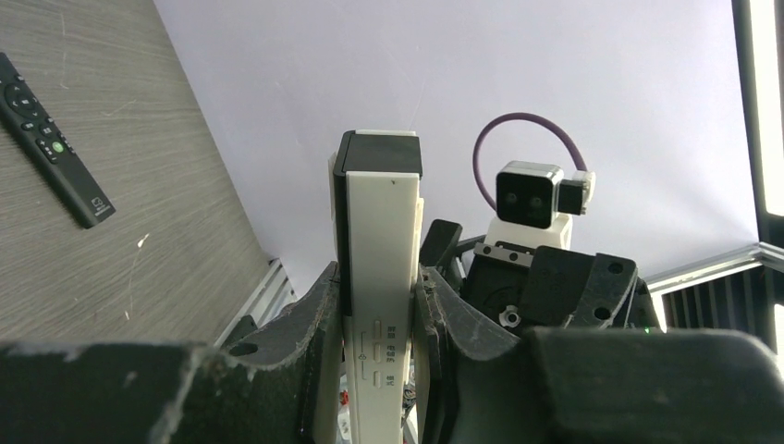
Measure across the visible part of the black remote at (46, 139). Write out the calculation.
Real size ≈ 3.4 cm
Edges: (27, 154), (59, 131)
Size in pixels = √((59 - 27)² + (154 - 131)²) = 39 px
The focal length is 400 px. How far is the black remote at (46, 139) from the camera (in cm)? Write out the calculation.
Depth = focal length · real size / size in pixels = 400 · 3.4 / 39 = 34.9 cm
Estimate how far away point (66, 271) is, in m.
0.329
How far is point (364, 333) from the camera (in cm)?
12.9
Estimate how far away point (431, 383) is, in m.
0.084
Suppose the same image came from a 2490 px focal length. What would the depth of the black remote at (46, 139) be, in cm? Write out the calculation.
Depth = focal length · real size / size in pixels = 2490 · 3.4 / 39 = 217.1 cm
